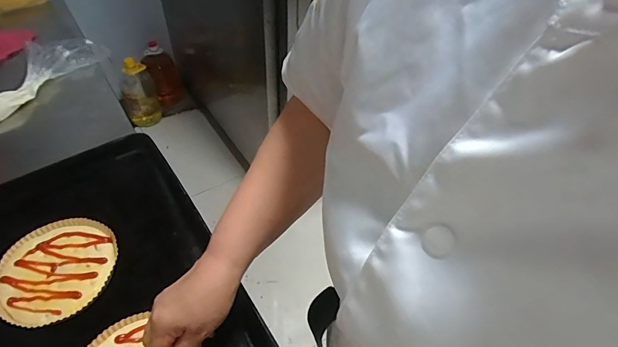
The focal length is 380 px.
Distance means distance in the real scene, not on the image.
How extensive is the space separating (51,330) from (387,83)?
20.38 inches

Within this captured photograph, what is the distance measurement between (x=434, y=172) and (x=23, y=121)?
828 mm

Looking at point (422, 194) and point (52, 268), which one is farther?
point (52, 268)

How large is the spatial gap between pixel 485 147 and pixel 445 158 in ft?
0.05

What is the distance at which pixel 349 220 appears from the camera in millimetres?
208

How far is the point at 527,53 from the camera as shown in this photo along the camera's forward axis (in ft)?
0.45

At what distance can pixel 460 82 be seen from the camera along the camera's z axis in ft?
0.51

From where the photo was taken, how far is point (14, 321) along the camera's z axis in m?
0.44

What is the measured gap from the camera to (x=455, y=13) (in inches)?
6.59

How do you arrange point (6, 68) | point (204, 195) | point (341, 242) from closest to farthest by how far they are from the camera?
point (341, 242)
point (6, 68)
point (204, 195)

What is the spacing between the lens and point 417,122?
175 millimetres

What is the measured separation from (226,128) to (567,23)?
81.20 inches

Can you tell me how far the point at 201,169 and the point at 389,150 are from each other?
1.75 meters

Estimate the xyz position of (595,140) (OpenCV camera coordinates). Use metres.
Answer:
(0.090, -0.010, 0.123)

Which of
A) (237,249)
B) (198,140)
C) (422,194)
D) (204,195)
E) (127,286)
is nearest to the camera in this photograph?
(422,194)

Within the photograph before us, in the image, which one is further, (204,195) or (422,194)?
(204,195)

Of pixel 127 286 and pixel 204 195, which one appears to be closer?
pixel 127 286

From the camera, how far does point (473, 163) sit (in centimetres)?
14.7

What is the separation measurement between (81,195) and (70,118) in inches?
10.29

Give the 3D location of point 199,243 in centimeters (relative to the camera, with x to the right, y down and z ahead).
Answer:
(-15.6, 10.0, 53.4)

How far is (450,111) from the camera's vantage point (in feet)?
0.52

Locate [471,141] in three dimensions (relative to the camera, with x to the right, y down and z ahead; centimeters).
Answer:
(6.3, -1.2, 15.0)

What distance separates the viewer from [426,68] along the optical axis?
177 mm
